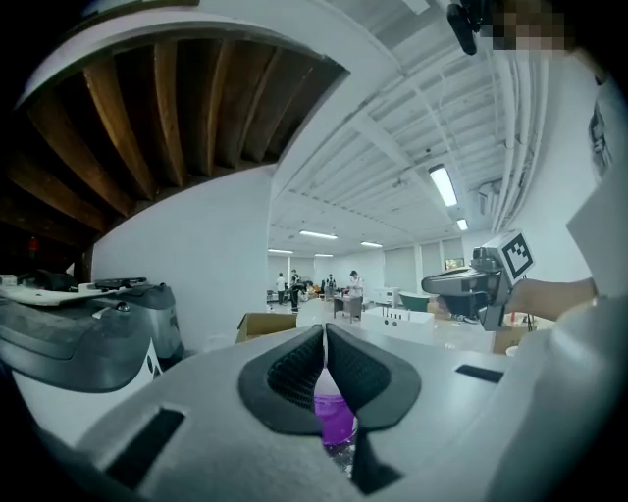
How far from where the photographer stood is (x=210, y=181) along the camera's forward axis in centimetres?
117.5

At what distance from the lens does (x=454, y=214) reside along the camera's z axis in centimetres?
281.8

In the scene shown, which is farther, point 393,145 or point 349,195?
point 349,195

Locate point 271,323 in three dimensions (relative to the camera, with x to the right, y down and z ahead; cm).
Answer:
(-36.0, 53.5, 101.7)

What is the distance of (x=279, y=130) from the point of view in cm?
119.0

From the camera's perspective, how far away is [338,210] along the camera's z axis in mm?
3064

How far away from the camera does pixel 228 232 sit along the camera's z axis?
1.279 metres

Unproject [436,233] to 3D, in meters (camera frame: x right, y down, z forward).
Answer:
(3.856, -0.593, 4.160)

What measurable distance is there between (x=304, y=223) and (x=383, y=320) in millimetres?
2943

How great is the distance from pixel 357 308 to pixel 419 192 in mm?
3610

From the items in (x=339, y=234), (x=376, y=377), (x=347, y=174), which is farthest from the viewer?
(x=339, y=234)

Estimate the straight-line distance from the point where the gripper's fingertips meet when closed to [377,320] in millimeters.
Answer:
3355

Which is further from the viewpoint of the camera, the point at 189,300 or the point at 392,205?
the point at 392,205

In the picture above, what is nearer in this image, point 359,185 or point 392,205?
point 359,185

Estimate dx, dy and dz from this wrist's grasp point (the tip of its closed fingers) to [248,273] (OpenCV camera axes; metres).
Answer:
(-0.709, 0.159, 1.272)

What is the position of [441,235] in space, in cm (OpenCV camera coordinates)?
(421.8, -55.4, 430.1)

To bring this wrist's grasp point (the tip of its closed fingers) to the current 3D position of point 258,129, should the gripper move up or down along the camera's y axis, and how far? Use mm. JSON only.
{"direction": "up", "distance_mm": 1100}

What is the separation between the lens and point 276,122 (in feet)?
3.118

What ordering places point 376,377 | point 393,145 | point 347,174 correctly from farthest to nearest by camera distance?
point 347,174 → point 393,145 → point 376,377

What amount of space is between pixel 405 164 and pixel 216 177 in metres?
2.035

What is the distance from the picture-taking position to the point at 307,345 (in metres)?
0.082

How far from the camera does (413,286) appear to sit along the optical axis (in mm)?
4903

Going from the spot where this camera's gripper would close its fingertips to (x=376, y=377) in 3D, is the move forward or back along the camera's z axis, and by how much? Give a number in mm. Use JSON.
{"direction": "back", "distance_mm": 57}

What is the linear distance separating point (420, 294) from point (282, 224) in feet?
17.375

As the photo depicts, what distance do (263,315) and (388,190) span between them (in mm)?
2557

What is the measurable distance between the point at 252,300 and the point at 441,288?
1.528m

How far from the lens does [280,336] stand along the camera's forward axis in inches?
3.20
